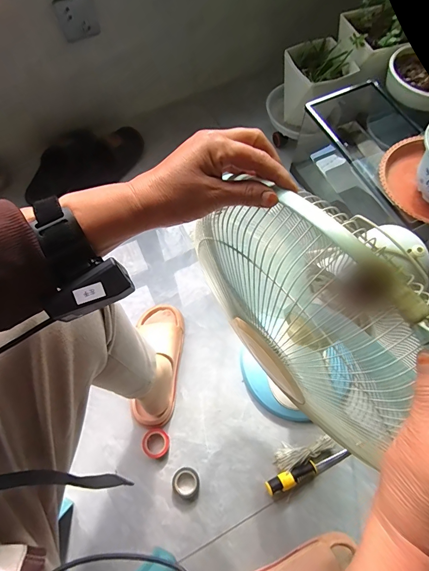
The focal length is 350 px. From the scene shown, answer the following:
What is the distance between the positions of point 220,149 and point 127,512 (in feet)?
2.359

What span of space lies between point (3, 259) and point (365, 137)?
114.4 centimetres

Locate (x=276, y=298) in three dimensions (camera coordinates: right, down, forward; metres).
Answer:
(0.081, 0.017, 0.454)

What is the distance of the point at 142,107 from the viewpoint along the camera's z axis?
1.108m

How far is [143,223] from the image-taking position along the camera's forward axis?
0.973 ft

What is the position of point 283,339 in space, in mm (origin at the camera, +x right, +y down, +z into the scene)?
(89, 71, 451)

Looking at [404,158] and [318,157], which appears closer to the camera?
[404,158]

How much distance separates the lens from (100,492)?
698 mm

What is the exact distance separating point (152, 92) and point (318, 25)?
60.6cm

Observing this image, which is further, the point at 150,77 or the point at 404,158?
the point at 150,77

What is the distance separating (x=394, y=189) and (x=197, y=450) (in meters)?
0.703

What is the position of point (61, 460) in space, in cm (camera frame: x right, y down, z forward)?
(-17.0, 19.5, 38.7)

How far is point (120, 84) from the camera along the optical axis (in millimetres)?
999

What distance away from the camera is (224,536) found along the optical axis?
67.2 cm

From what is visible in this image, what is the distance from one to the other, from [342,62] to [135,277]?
762 mm

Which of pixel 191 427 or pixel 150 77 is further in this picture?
pixel 150 77

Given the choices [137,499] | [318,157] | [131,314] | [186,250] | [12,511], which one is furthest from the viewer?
[318,157]

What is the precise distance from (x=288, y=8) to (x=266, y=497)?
135.0cm

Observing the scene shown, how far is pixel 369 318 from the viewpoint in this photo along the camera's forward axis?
0.414m

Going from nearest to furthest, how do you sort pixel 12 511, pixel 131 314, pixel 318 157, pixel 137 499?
1. pixel 12 511
2. pixel 137 499
3. pixel 131 314
4. pixel 318 157

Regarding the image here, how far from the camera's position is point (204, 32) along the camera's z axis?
100.6 centimetres

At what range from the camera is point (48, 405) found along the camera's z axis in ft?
1.219

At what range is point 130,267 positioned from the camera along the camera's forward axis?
2.957 ft
